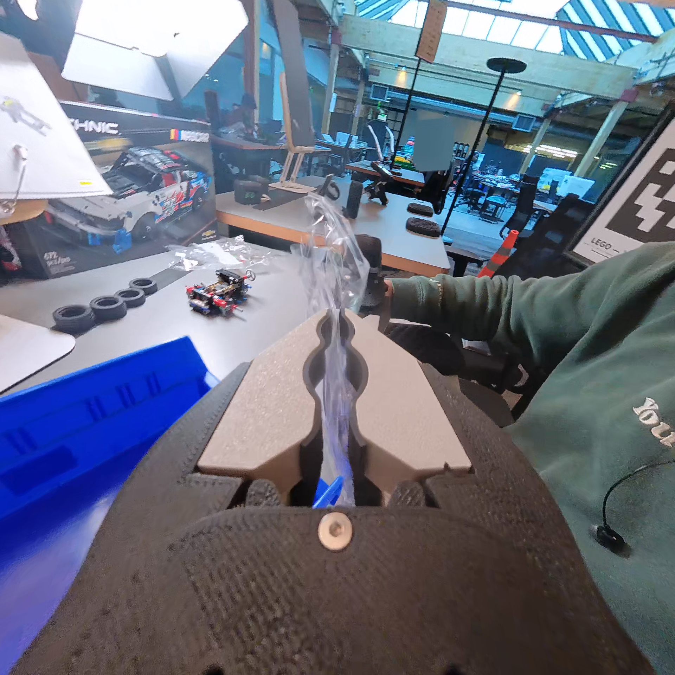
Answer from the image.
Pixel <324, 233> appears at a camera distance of 165 mm.
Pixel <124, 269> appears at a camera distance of 571 mm.
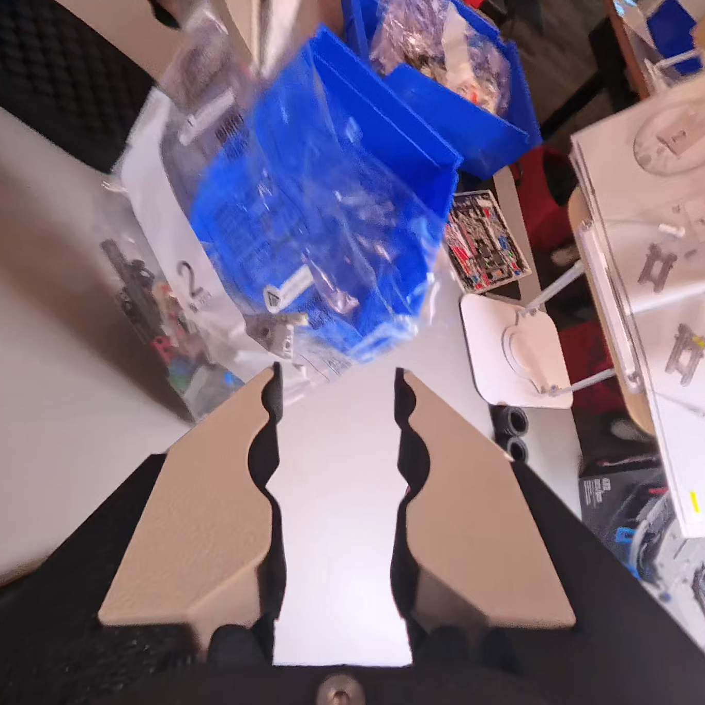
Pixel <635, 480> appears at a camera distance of 546 mm.
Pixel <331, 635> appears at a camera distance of 338 mm.
